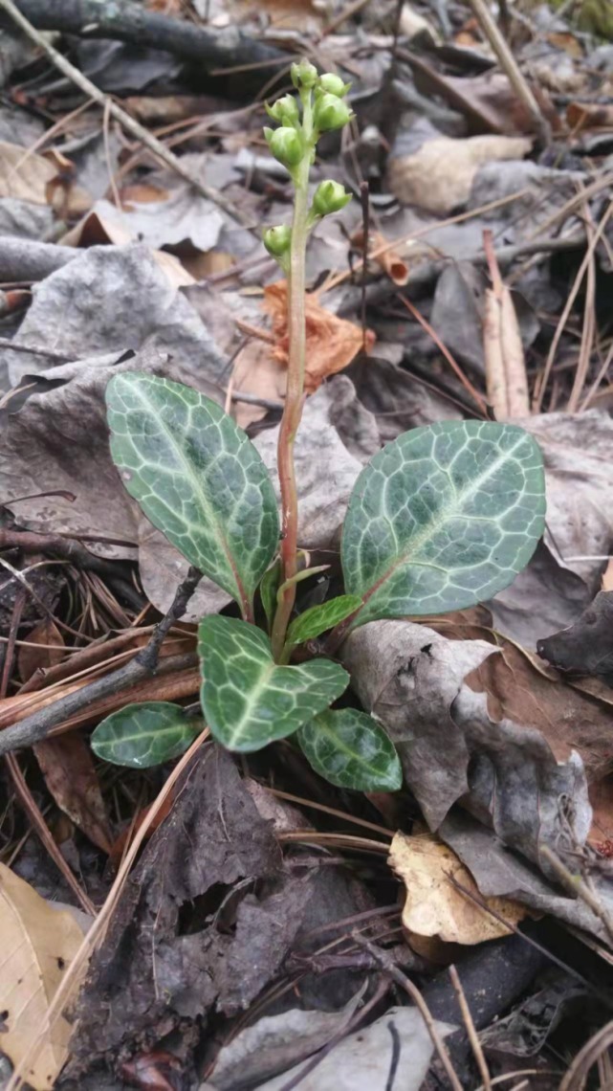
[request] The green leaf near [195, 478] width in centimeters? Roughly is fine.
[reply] ~3 cm
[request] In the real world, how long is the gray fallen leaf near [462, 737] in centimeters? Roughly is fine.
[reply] ~7 cm
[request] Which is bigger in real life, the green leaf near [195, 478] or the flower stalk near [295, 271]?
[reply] The flower stalk
